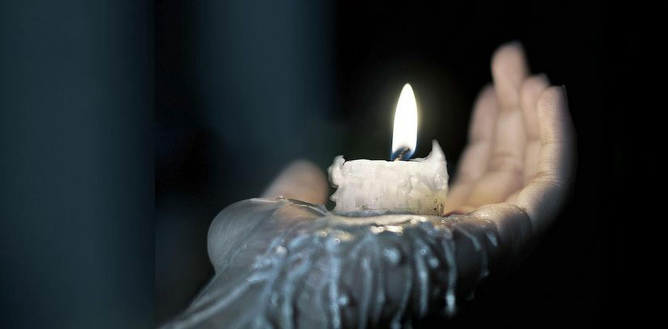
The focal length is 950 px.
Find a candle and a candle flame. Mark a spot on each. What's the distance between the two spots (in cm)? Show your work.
Candle: at (393, 174), depth ~ 30.5 cm
Candle flame: at (405, 122), depth ~ 32.7 cm
Difference across the image ~ 1.9 cm
Depth difference = 32.7 - 30.5 = 2.2 cm
Straight-line distance = sqrt(difference across the image**2 + depth difference**2) = sqrt(1.9**2 + 2.2**2) = 2.9 cm
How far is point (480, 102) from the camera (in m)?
0.38
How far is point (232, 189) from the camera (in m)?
0.40
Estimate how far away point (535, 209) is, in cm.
31.4
